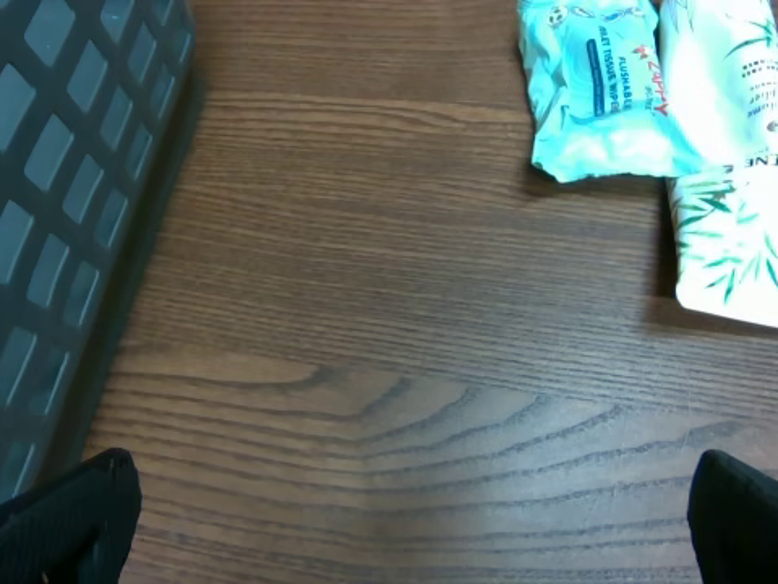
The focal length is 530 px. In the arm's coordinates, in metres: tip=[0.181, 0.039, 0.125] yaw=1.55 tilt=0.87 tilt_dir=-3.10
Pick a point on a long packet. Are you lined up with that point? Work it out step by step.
Long packet: pixel (739, 203)
Spot straight below the gripper: (429, 505)
Error right in the picture ≈ 0.137 m
Error up in the picture ≈ 0.119 m
Picture right, in the arm's axes = (cos(yaw), sin(yaw)) = (cos(1.55), sin(1.55)) = (0.021, 1.000)
Picture up, in the arm's axes = (-sin(yaw), cos(yaw)) = (-1.000, 0.021)
Move = error right × picture right + error up × picture up = 0.137 × (0.021, 1.000) + 0.119 × (-1.000, 0.021) = (-0.116, 0.139) m
New position = tip + move = (0.181, 0.039) + (-0.116, 0.139) = (0.065, 0.178) m
Distance to move = √((-0.116)² + 0.139²) = 0.181 m
Lined up (within 0.02 m)? 0.181 ≥ 0.02, so no
